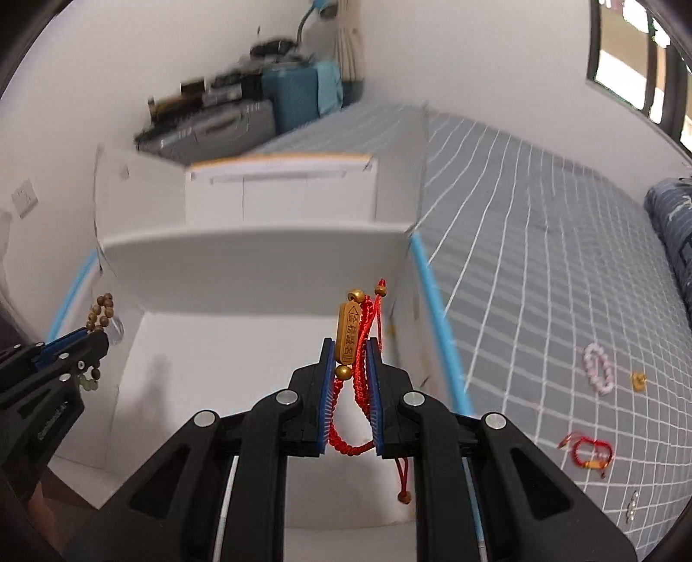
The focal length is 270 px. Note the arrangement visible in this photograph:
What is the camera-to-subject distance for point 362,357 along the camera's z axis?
0.119m

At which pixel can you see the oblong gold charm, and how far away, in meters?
(351,342), 0.121 meters

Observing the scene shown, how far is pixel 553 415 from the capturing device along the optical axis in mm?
208

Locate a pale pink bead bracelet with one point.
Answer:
[598,374]

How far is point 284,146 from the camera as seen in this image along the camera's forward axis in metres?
0.706

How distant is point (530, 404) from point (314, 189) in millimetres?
435

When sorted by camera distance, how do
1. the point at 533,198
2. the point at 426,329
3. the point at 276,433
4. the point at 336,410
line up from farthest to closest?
the point at 533,198, the point at 336,410, the point at 426,329, the point at 276,433

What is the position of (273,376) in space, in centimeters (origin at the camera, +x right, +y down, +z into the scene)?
(-8.0, 9.4, 24.6)

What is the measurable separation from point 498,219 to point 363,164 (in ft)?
0.996

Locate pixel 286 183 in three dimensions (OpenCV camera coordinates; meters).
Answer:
(-0.111, -0.165, 0.416)

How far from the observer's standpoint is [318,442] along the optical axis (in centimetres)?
6.3

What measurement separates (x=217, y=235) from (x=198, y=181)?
0.929 feet

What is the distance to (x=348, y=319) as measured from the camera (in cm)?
12.4

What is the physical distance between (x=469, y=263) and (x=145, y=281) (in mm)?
440

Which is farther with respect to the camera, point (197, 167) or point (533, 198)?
point (533, 198)

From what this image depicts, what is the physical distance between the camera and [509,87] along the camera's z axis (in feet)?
2.310

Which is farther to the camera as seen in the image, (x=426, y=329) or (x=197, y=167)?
(x=197, y=167)

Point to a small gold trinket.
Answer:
(638, 381)

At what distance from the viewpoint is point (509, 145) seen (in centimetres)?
78.0

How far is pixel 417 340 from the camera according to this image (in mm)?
198
